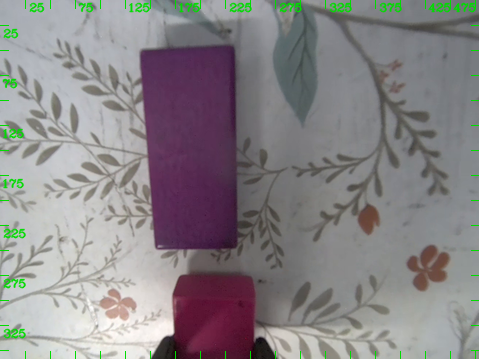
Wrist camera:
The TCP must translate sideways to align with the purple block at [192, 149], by 0.8 centimetres to the left.
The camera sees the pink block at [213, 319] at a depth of 8.6 centimetres.
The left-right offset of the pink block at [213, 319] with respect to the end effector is 0.2 centimetres to the left.
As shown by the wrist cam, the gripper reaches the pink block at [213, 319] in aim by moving up.
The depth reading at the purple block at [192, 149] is 7.8 centimetres.
